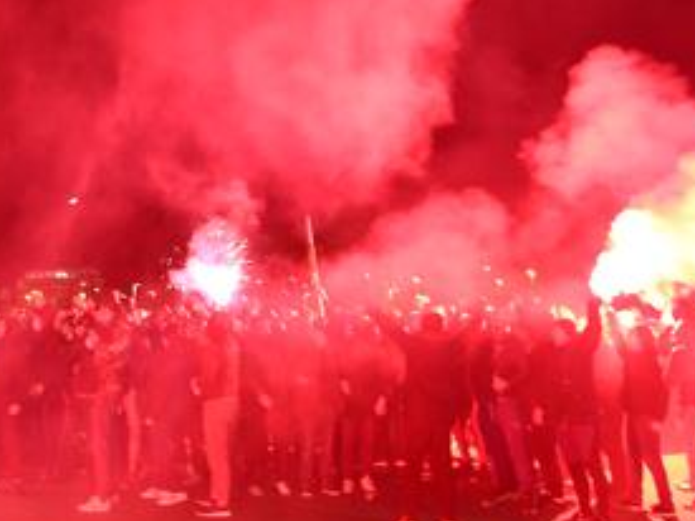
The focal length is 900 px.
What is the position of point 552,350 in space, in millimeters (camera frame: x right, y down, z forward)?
(1929, 845, 8978)

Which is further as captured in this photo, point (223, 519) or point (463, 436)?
point (463, 436)

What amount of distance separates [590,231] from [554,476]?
13.5 metres

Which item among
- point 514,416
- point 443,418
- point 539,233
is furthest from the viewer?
point 539,233

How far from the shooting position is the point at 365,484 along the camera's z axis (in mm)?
9959

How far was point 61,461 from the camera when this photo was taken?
1065cm

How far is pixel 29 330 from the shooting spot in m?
9.99

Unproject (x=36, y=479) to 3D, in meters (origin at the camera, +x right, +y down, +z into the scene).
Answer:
(-3.56, 2.49, 10.17)

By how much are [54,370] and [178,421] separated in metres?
1.55

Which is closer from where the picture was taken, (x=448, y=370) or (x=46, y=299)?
(x=448, y=370)

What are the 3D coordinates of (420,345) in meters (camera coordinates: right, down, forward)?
(0.62, 0.74, 8.17)

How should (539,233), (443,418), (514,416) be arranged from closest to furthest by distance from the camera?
(443,418) < (514,416) < (539,233)

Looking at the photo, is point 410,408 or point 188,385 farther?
point 188,385

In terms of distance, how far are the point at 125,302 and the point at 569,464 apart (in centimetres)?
560

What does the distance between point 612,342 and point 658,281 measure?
542cm

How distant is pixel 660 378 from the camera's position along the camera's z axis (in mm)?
8716

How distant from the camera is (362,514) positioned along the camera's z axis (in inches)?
344

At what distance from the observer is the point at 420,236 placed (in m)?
20.8

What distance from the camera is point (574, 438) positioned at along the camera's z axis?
329 inches

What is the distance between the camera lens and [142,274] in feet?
146

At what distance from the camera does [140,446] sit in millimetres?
10044

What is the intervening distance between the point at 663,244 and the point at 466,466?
5.79 m

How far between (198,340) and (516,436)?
3468 millimetres
